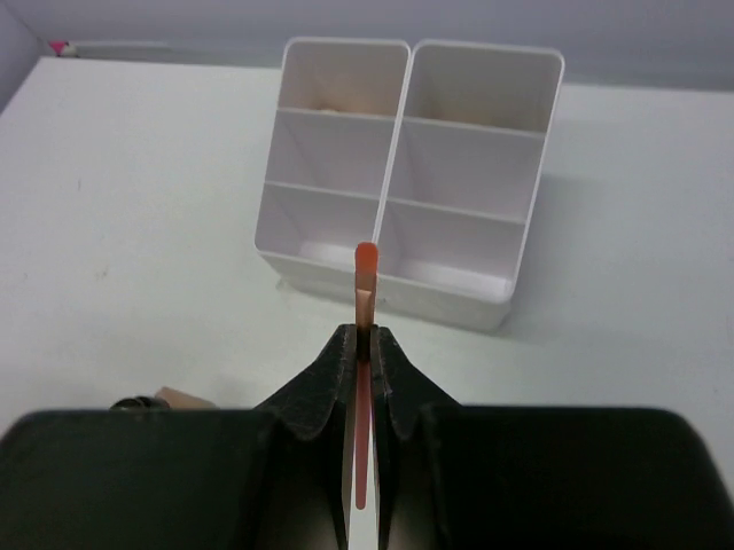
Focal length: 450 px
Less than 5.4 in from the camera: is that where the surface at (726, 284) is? No
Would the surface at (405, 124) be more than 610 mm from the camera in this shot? No
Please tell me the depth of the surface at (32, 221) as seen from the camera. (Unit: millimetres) 499 mm
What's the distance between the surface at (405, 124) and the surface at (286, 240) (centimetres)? 13.9 cm
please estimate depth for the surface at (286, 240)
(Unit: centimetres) 37.7 cm
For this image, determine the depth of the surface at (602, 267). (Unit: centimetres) 34.9 cm
